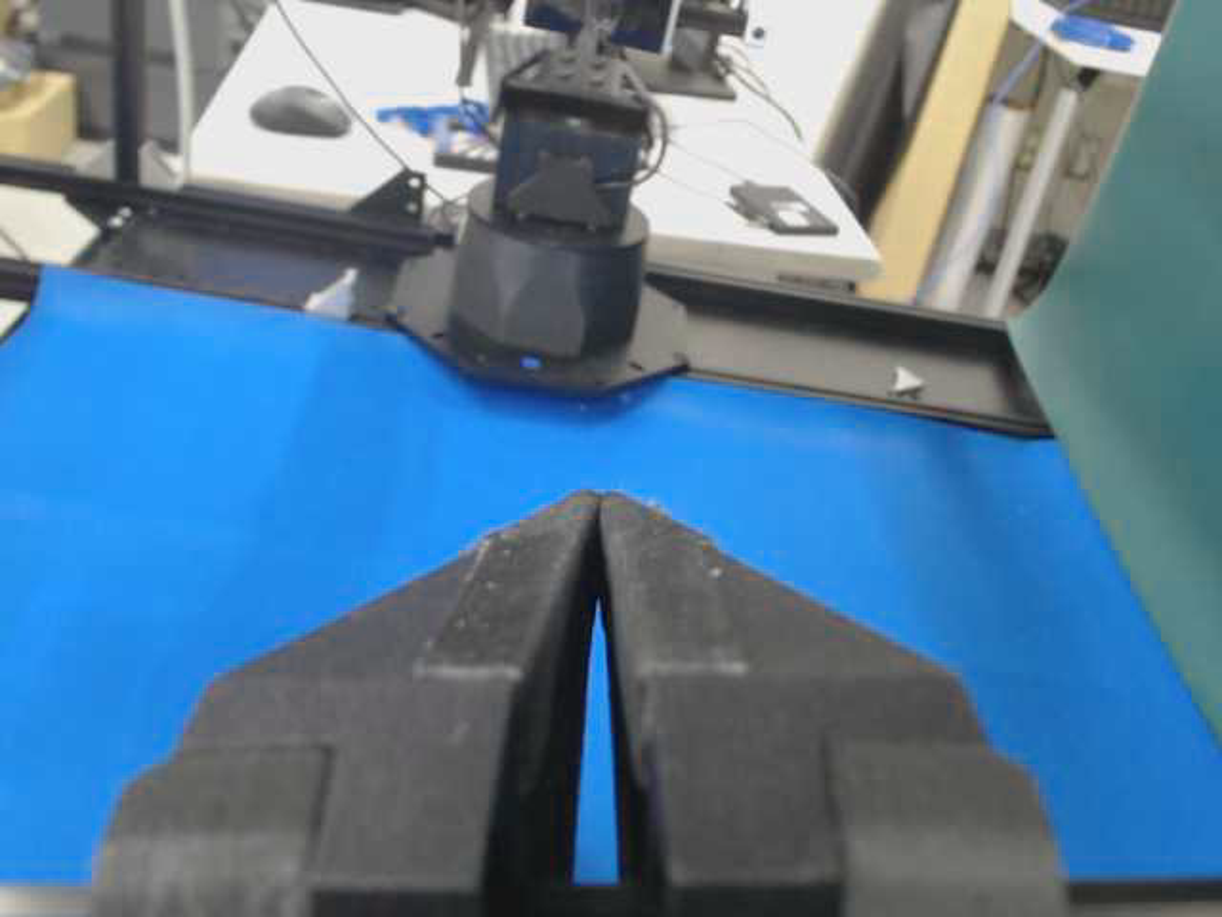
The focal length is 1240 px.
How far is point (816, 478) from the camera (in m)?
0.66
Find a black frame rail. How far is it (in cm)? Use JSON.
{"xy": [841, 352], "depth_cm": 81.4}
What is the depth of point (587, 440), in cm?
65.2
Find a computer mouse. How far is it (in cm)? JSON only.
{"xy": [302, 113], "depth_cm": 106.5}
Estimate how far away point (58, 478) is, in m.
0.55
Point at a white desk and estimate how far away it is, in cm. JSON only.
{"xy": [327, 155], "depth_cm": 103.1}
